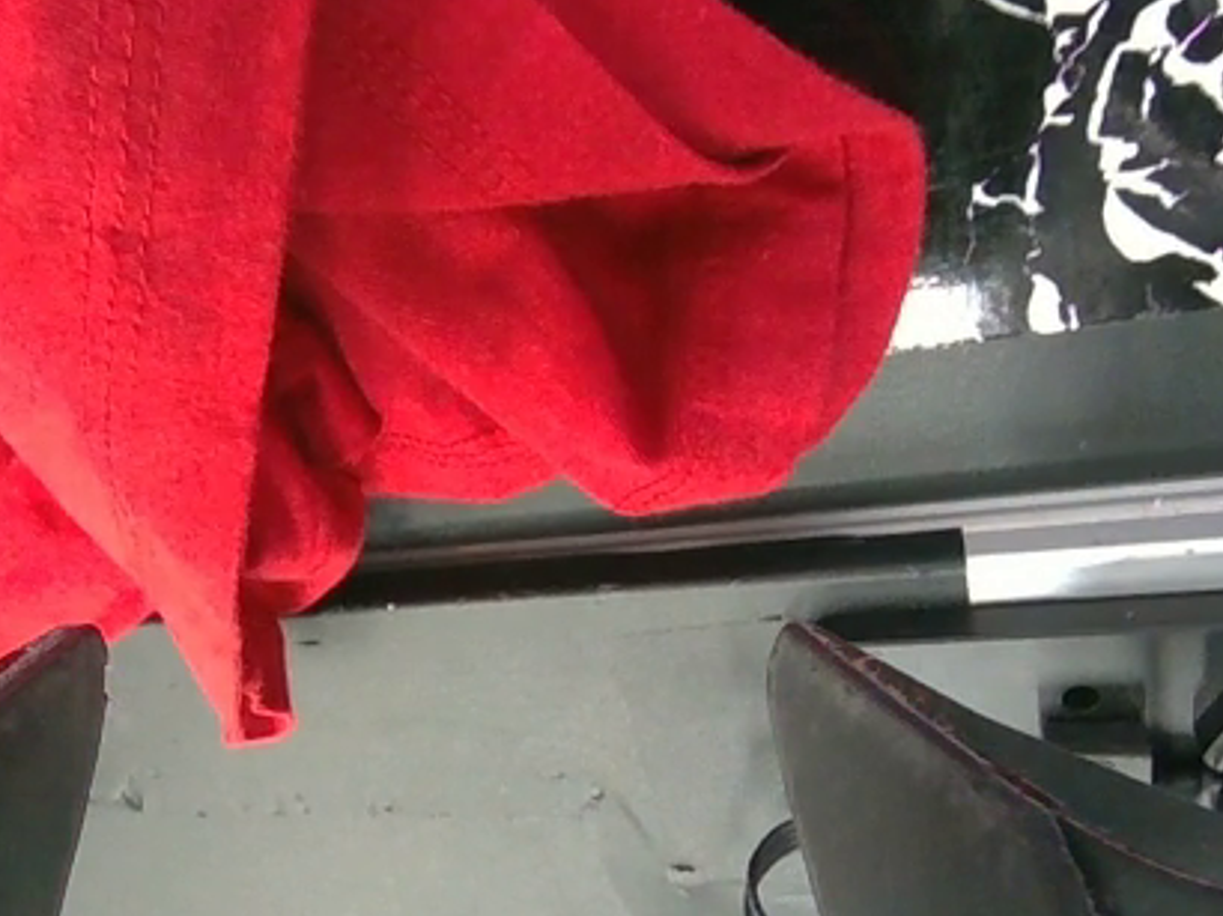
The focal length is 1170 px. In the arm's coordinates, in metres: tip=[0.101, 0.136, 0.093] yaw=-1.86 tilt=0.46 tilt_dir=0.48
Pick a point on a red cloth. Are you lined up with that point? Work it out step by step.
Red cloth: pixel (73, 192)
Going straight down, the gripper lands at: (544, 457)
Error right in the picture ≈ -0.050 m
Error up in the picture ≈ 0.053 m
Picture right, in the arm's axes = (cos(yaw), sin(yaw)) = (cos(-1.86), sin(-1.86)) = (-0.285, -0.958)
Picture up, in the arm's axes = (-sin(yaw), cos(yaw)) = (0.958, -0.285)
Move = error right * picture right + error up * picture up = -0.050 * (-0.285, -0.958) + 0.053 * (0.958, -0.285) = (0.065, 0.033) m
Target = tip + move = (0.101, 0.136) + (0.065, 0.033) = (0.166, 0.169) m
Distance to move = sqrt(0.065^2 + 0.033^2) = 0.073 m
Lined up (within 0.02 m)? 0.073 >= 0.02, so no
